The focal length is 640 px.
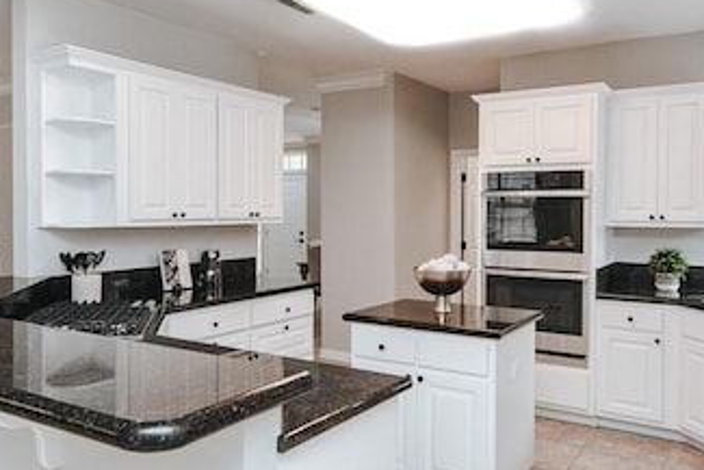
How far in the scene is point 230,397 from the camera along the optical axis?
1221 mm

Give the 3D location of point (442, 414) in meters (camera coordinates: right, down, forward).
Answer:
(0.43, 0.85, 3.05)

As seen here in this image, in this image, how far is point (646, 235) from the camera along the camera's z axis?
468 centimetres

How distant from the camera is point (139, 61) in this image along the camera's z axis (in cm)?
411

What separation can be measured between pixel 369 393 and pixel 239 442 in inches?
18.6

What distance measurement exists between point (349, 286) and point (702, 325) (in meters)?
3.14

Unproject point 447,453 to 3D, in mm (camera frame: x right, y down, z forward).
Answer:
(457, 1043, 3060)

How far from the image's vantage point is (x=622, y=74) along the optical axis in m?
4.75

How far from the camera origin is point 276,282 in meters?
4.75

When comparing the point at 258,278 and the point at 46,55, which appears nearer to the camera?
the point at 46,55

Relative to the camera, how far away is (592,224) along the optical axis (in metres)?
4.26

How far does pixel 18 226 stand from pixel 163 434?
299 centimetres

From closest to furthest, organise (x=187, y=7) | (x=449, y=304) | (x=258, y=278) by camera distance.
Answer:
(x=449, y=304) → (x=187, y=7) → (x=258, y=278)

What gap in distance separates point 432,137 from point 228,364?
5358 mm

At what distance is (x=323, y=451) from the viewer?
5.34ft

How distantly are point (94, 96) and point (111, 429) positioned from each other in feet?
10.2

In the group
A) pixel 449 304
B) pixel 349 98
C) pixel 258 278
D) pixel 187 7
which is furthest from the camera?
pixel 349 98

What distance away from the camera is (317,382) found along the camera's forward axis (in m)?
1.89

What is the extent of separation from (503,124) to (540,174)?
472mm

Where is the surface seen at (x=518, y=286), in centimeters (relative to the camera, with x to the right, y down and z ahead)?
(118, 37, 451)

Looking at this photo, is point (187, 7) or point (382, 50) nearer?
point (187, 7)

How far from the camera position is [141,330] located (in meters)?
2.84

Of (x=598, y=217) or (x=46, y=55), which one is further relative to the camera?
(x=598, y=217)
